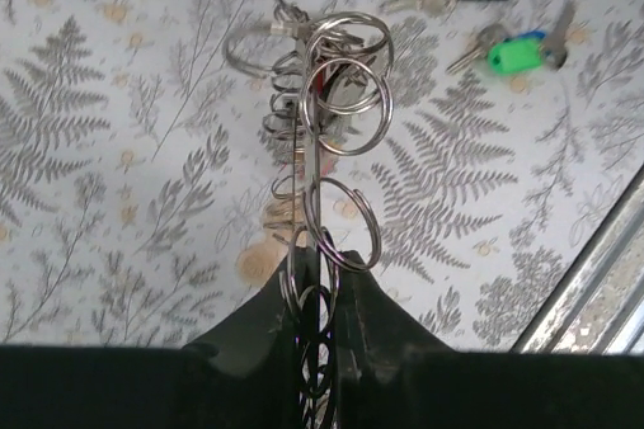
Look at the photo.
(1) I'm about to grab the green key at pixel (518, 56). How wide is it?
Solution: About 22mm.
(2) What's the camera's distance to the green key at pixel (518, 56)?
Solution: Around 350mm.
